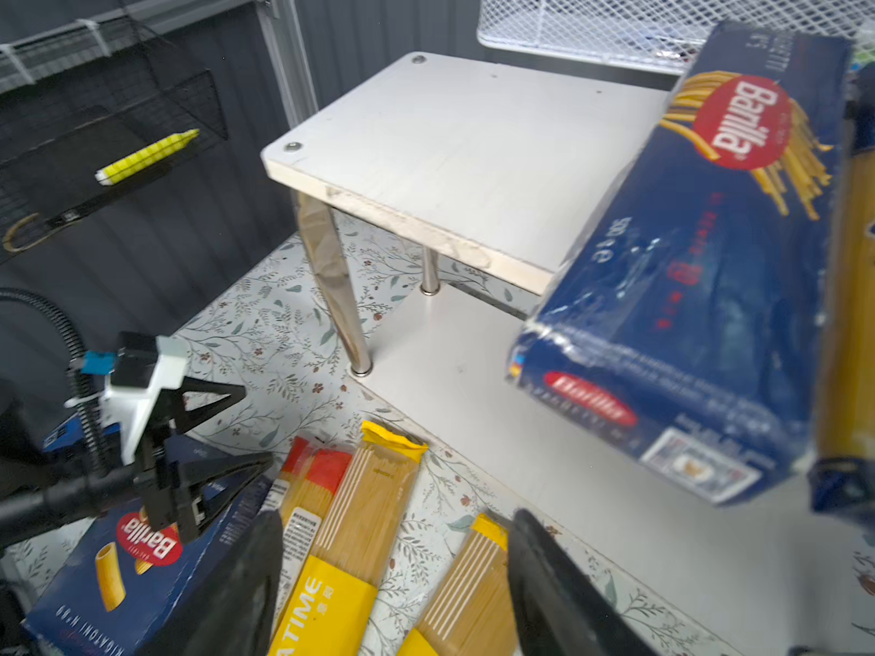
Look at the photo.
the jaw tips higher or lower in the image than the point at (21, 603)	higher
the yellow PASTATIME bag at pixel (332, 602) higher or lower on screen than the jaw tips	lower
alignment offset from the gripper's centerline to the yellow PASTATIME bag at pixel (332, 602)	left 2.4 inches, down 12.3 inches
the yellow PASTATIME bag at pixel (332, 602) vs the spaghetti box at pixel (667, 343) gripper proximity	the spaghetti box
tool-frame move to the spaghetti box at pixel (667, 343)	right 3.0 inches, up 1.5 inches, forward 0.9 inches
